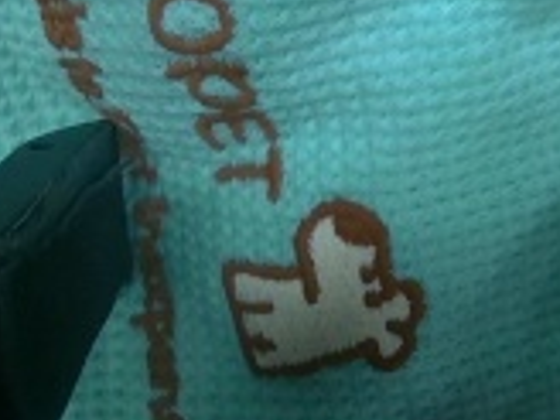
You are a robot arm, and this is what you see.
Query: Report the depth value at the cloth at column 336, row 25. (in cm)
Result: Roughly 8.8 centimeters.
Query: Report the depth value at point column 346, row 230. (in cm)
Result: Roughly 9.7 centimeters.
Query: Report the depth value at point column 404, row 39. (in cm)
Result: Roughly 8.8 centimeters.
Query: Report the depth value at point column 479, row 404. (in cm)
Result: Roughly 9.5 centimeters.
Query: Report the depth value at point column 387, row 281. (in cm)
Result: Roughly 9.9 centimeters.
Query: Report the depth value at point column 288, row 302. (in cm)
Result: Roughly 10.1 centimeters.
